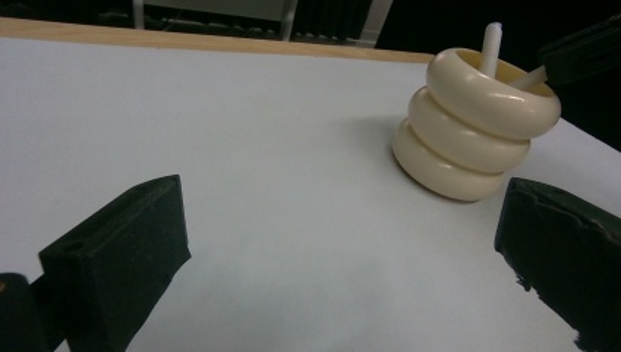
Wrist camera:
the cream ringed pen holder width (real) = 4 in.
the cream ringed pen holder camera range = 9 in.
